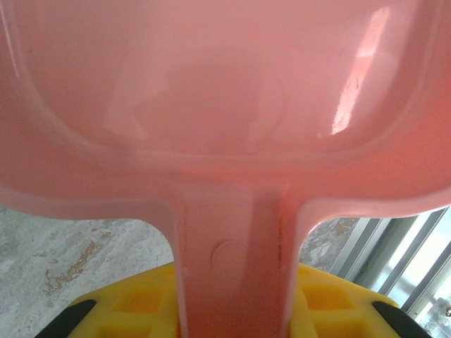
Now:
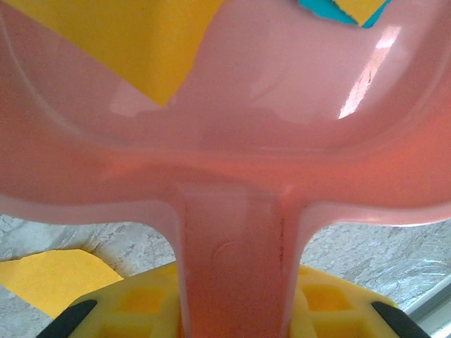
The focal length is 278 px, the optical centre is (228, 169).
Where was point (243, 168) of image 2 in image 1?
moved
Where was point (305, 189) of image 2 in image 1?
moved
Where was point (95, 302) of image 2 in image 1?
on the gripper
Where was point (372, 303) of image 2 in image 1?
on the gripper
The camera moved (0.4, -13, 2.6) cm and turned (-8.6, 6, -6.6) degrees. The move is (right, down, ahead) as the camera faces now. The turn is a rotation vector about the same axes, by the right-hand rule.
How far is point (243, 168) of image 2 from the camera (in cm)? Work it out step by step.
In image 1: it moved, so can't triangulate
Estimated depth ~ 7.2 cm
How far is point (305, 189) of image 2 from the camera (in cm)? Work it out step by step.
In image 1: it moved, so can't triangulate
Estimated depth ~ 6.4 cm
